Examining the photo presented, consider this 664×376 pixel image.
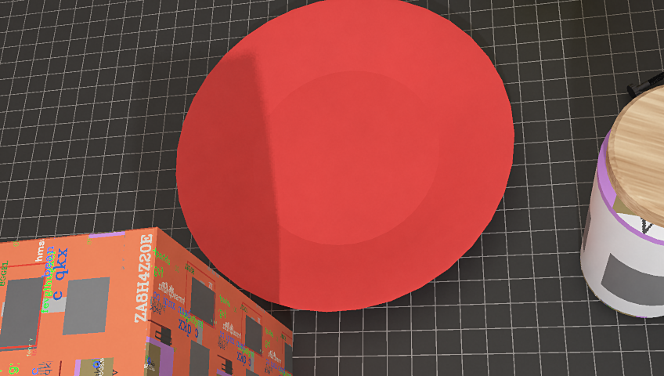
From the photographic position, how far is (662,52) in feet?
1.57

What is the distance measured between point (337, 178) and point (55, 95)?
0.23 m

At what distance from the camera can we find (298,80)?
522 millimetres

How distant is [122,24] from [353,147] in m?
0.21

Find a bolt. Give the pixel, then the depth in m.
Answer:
(643,86), 0.465 m

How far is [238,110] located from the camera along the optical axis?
51.7cm

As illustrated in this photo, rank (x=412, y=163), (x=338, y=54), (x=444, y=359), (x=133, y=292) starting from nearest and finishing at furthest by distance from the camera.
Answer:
(x=133, y=292) → (x=444, y=359) → (x=412, y=163) → (x=338, y=54)

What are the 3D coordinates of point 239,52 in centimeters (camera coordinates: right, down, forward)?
(-6.0, -8.9, 52.2)

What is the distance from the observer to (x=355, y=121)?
0.50m

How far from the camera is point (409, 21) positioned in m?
0.50

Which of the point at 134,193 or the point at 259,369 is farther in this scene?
the point at 134,193

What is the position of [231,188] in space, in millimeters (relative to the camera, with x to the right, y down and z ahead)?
(-63, 0, 498)

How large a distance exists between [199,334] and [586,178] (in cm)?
25.0

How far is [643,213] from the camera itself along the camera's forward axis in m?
0.30

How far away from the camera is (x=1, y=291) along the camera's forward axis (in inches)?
11.78

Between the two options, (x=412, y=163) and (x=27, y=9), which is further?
(x=27, y=9)

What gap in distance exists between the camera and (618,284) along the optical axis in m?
0.38

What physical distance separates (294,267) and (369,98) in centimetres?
12.1
